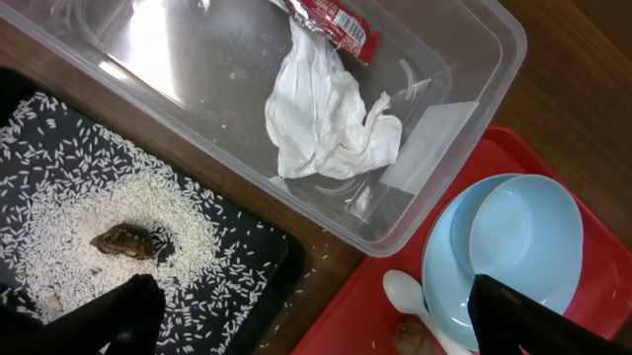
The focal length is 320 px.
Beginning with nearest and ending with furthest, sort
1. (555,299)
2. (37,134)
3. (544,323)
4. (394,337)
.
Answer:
(544,323)
(37,134)
(394,337)
(555,299)

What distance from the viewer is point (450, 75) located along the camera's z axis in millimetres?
302

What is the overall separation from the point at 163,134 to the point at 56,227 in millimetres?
113

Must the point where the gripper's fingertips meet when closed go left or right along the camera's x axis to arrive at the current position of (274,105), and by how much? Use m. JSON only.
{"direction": "left", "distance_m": 0.035}

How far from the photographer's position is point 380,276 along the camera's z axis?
317mm

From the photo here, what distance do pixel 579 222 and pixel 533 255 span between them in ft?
0.182

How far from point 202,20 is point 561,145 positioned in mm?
387

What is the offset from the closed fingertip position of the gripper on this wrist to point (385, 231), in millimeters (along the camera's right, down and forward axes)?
(48, 2, 124)

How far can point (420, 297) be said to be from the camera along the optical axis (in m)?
0.320

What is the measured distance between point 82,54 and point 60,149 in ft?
0.256

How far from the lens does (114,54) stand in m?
0.257

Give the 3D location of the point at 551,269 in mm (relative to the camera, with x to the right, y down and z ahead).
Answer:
(258, 100, 348)

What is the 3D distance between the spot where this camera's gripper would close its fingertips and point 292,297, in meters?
0.224

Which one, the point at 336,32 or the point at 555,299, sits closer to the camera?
the point at 336,32

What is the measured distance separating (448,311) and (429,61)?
25.1 cm

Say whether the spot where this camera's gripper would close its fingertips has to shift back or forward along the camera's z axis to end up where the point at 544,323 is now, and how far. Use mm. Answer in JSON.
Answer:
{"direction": "back", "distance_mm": 30}

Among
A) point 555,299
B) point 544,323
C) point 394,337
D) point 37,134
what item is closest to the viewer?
point 544,323

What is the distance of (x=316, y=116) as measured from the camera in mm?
273

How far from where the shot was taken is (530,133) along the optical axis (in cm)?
34.1

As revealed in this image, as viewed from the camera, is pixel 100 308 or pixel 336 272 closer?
pixel 100 308

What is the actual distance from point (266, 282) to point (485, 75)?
0.250 m

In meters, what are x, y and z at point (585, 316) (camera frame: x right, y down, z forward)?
(0.314, 0.161, 0.370)

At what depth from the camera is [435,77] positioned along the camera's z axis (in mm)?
305

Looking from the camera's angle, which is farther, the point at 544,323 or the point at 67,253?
the point at 67,253

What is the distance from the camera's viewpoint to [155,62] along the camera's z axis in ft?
0.863

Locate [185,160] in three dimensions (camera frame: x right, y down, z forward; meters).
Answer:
(-0.113, -0.016, 0.276)

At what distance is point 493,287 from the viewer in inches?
3.29
